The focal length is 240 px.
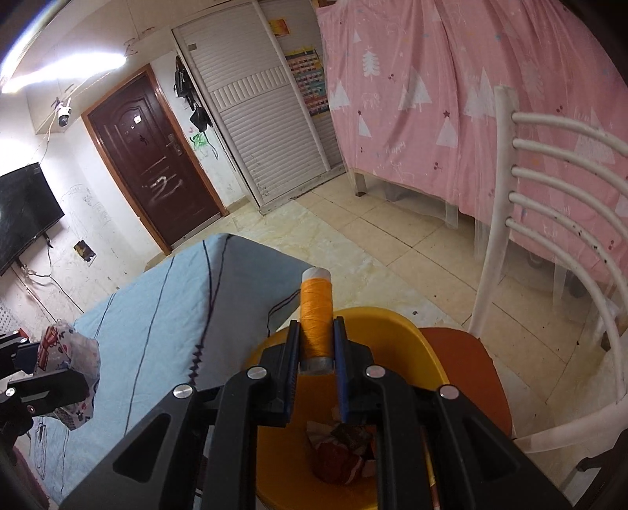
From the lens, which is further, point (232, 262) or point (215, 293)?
point (232, 262)

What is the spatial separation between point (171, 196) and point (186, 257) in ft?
8.271

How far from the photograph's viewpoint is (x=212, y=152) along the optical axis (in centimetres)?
218.0

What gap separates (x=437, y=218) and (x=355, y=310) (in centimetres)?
130.2

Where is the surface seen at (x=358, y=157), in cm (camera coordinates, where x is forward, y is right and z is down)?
(151.5, 29.3, -75.3)

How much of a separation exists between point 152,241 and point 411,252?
2.649m

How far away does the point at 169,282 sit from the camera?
0.829 ft

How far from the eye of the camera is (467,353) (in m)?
0.367

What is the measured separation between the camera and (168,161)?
2.032 m

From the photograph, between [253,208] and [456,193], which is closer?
[456,193]

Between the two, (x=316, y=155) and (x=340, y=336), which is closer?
(x=340, y=336)

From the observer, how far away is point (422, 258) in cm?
115.0

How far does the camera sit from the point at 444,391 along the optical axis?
2.54 inches

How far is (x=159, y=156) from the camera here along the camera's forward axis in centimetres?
195.7

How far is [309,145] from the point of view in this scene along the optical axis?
80.04 inches

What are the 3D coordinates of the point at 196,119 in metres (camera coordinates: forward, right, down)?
(1.515, -0.968, -1.201)

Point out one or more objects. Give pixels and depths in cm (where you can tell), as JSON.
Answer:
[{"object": "orange chair seat", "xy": [467, 372], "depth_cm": 33.4}, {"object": "brown door", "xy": [148, 157], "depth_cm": 190.0}, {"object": "orange thread spool", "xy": [314, 314]}, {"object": "wardrobe", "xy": [254, 117], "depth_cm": 168.8}, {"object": "wrapper", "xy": [68, 361]}, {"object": "yellow bin", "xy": [393, 334], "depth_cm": 26.2}]

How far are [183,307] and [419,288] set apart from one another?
40.54 inches
